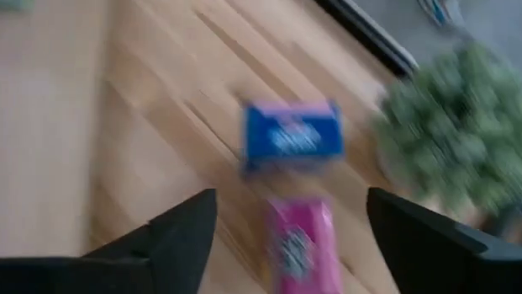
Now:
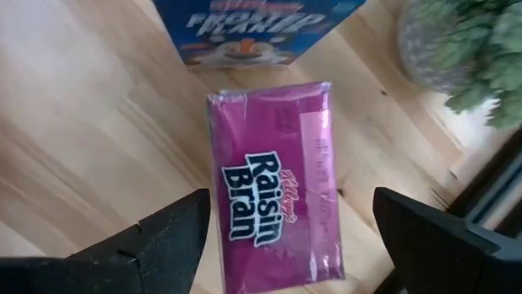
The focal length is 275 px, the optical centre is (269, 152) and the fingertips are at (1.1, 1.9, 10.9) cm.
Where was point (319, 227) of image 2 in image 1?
[327, 271]
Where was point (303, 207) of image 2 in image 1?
[318, 259]
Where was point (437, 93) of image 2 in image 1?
[402, 189]
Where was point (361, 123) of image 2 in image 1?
[357, 213]
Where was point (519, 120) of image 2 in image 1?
[461, 207]
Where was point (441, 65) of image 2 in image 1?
[401, 175]
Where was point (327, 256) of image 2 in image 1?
[333, 288]
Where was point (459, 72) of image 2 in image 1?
[410, 180]
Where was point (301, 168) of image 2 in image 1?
[316, 238]
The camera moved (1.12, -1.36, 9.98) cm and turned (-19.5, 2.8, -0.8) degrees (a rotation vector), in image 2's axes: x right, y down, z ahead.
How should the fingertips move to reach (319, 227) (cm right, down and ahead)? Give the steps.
Same point in image 1: (327, 271)
Lens distortion: small
Without the rotation = (327, 271) rotated by (19.5, -2.8, 0.8) degrees = (308, 171)
Disparity in y = 171 - 227 = -56 px
Pixels from centre = 171 - 152 = 19 px
Depth = (focal length × move down - pixels from centre × move ahead) / disparity = (275 × (-1.36) - 19 × 9.98) / (-56) = (-374 - 189.62) / (-56) = -563.62 / (-56) = 10.1 cm
Right of the camera = (x - centre x) × depth / focal length = (319 - 269) × 10.1 / 275 = 1.8 cm
Down from the camera = (y - centre y) × depth / focal length = (227 - 152) × 10.1 / 275 = 2.8 cm
From the fingertips = (right, down, depth) - fingertips = (1.8, 2.8, 10.1) - (1.1, 1.9, 10.9) = (0.7, 0.9, -0.8) cm
Would closing now pinch that exact spot? yes
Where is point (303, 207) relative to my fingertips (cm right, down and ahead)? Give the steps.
Same point in image 1: (318, 259)
Lens distortion: small
Without the rotation = (318, 259) rotated by (19.5, -2.8, 0.8) degrees = (301, 161)
Disparity in y = 161 - 207 = -46 px
Pixels from centre = 161 - 152 = 9 px
Depth = (focal length × move down - pixels from centre × move ahead) / disparity = (275 × (-1.36) - 9 × 9.98) / (-46) = (-374 - 89.82) / (-46) = -463.82 / (-46) = 10.1 cm
Right of the camera = (x - centre x) × depth / focal length = (303 - 269) × 10.1 / 275 = 1.2 cm
Down from the camera = (y - centre y) × depth / focal length = (207 - 152) × 10.1 / 275 = 2.0 cm
From the fingertips = (right, down, depth) - fingertips = (1.2, 2.0, 10.1) - (1.1, 1.9, 10.9) = (0.1, 0.1, -0.8) cm
Would closing now pinch that exact spot? yes
